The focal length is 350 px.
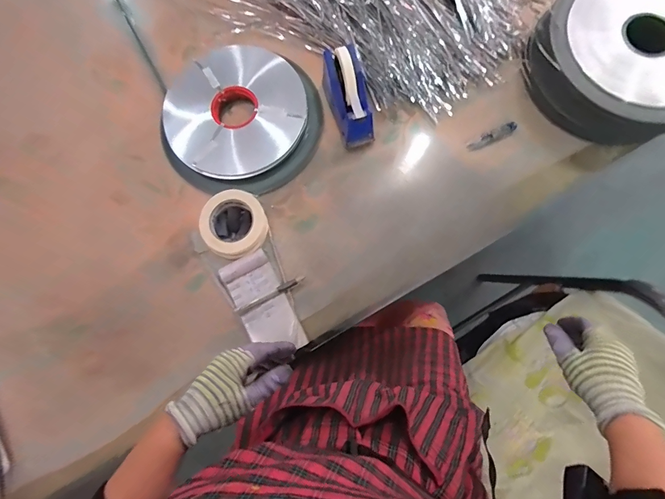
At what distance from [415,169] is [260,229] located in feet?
1.073

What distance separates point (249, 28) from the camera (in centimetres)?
72.5

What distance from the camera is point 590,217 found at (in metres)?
1.287

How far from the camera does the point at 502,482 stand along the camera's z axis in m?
0.702

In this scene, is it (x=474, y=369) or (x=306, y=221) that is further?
(x=474, y=369)

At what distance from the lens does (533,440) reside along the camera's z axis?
72.9 centimetres

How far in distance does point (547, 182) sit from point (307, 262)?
0.475 m

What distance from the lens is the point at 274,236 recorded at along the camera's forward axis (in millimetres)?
646

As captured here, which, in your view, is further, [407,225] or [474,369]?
[474,369]

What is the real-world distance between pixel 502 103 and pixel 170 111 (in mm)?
668

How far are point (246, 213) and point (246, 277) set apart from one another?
0.117 meters

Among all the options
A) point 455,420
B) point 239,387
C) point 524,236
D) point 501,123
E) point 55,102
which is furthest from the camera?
point 524,236

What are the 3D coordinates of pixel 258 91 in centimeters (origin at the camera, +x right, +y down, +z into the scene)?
(-14.0, -30.1, 66.1)

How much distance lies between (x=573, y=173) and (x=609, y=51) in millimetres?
210

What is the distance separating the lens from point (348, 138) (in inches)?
25.28

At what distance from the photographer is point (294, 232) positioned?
2.166 feet

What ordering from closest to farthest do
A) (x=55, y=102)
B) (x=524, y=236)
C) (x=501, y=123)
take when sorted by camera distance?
(x=501, y=123)
(x=55, y=102)
(x=524, y=236)

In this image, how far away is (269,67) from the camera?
25.57 inches

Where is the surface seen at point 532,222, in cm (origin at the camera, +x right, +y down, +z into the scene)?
(74.0, -10.0, 127.9)

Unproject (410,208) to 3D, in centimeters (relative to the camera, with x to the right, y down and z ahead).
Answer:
(15.4, -8.1, 68.0)

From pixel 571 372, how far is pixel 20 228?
106.3cm

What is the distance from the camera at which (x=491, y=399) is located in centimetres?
76.1

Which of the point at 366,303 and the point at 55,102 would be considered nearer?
the point at 366,303
